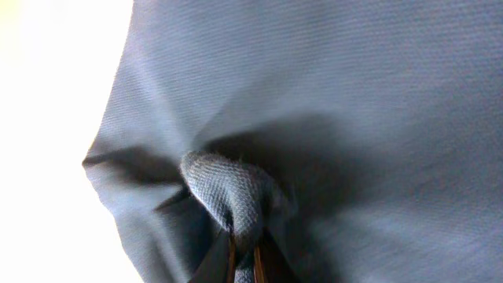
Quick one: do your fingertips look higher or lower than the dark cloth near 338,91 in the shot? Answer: lower
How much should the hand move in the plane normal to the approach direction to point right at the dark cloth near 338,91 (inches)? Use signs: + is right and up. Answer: (1.1, 2.0)
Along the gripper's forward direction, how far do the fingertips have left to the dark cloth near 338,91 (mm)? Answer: 9
